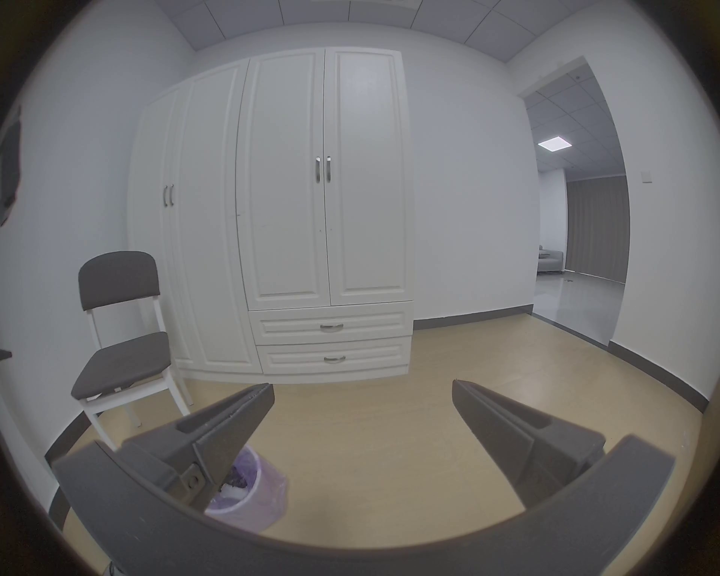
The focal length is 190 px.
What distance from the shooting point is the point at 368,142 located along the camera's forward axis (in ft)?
2.404

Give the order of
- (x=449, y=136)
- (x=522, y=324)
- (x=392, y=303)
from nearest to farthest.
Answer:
1. (x=392, y=303)
2. (x=449, y=136)
3. (x=522, y=324)

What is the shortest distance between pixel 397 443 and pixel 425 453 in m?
0.114

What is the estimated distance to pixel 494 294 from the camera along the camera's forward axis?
5.224 ft

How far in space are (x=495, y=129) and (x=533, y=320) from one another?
184.5cm

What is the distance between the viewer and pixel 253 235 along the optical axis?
2.540 feet

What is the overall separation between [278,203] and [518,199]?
6.559ft

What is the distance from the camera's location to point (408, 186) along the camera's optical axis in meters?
0.796

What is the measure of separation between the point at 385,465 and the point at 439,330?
3.916ft

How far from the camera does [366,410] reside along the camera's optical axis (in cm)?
79.6

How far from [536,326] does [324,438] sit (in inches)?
76.02

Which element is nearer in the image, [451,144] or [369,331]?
[369,331]

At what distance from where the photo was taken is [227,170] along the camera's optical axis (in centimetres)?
68.8

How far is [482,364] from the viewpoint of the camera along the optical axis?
3.401ft

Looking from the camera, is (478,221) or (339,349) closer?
(339,349)

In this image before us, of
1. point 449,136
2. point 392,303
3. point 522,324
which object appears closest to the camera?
point 392,303

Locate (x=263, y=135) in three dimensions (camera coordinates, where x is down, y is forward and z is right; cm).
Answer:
(-67.8, 67.2, -42.6)

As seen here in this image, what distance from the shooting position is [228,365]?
900 mm

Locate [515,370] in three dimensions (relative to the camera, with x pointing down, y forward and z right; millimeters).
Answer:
(490, 921, 936)

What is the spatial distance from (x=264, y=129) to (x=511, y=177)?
76.93 inches

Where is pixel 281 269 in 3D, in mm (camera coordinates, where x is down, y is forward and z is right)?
(-84, 823, -347)

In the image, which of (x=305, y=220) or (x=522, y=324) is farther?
(x=522, y=324)

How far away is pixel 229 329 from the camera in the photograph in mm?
855
